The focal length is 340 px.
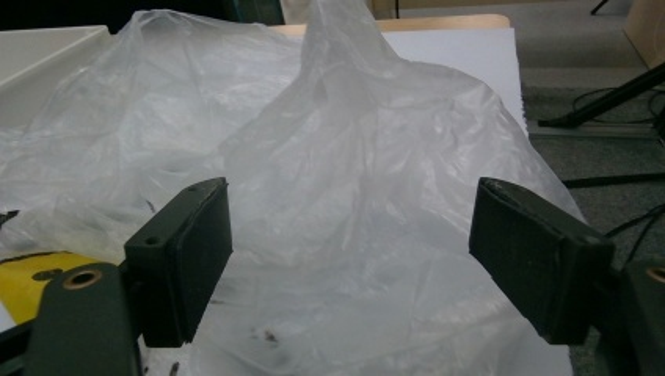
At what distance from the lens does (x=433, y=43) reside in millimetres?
353

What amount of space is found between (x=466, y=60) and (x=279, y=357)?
297mm

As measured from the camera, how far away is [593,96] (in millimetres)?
1391

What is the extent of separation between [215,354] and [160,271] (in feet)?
0.36

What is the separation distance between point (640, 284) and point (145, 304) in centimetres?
9.0

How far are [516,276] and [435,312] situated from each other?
8.5 cm

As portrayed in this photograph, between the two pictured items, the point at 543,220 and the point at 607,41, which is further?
the point at 607,41

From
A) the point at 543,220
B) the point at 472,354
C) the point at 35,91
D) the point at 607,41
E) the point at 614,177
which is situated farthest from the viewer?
the point at 607,41

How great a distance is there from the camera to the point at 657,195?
103.7 cm

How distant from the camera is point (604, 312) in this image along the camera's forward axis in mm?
66

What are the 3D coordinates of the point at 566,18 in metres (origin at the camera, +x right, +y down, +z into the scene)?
(1.332, -0.961, 1.915)

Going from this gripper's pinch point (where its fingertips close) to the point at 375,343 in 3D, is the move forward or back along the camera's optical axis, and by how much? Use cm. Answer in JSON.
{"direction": "forward", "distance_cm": 4.1}

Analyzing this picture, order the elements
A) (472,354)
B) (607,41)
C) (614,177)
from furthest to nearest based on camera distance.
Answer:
(607,41), (614,177), (472,354)

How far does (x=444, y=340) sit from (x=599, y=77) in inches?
71.51

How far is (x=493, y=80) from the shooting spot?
29.0cm

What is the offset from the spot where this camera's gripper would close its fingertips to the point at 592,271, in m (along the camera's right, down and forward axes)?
(0.043, 0.010, -0.045)

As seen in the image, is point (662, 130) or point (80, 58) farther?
point (662, 130)

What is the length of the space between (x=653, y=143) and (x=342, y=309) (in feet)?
4.99

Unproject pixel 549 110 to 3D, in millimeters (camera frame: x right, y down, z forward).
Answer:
(886, -314, 1377)

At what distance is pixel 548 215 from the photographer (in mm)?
77

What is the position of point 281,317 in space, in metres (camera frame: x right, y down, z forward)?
(-0.024, 0.062, 0.163)

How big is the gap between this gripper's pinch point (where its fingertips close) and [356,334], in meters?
0.08

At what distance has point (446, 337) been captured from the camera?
0.15 metres

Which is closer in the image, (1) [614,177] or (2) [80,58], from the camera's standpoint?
(2) [80,58]

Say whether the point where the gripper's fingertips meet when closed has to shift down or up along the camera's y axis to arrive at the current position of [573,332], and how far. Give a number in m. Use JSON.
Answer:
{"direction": "down", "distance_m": 0.024}

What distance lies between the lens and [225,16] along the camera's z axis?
1590 millimetres

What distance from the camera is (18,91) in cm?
25.4
